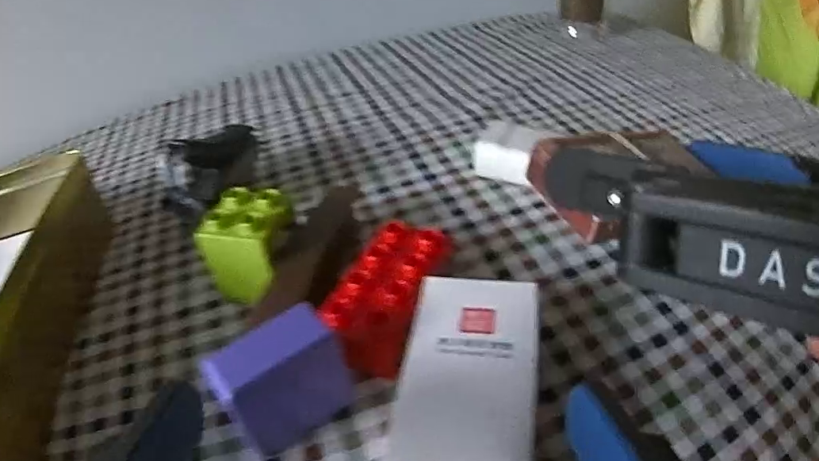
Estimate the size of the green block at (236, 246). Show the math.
Real span ~ 4.4 cm
Edges: (221, 292), (256, 190)
Apparent span = sqrt((256 - 221)**2 + (292 - 190)**2) = 108 px
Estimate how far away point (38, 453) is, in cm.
13.6
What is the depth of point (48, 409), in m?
0.151
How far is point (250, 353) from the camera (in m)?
0.128
